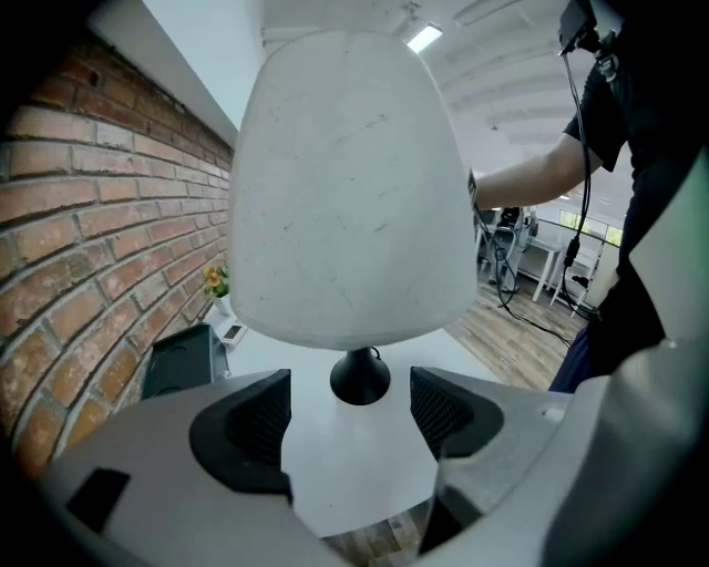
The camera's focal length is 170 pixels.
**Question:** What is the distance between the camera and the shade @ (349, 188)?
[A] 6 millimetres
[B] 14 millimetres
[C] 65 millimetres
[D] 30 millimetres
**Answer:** C

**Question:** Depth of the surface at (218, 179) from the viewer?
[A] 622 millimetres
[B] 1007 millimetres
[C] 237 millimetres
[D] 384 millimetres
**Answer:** A

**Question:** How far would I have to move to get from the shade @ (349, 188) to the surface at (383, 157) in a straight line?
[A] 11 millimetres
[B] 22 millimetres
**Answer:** B

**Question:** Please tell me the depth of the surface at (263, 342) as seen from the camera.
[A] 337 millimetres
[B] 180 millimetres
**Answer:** A

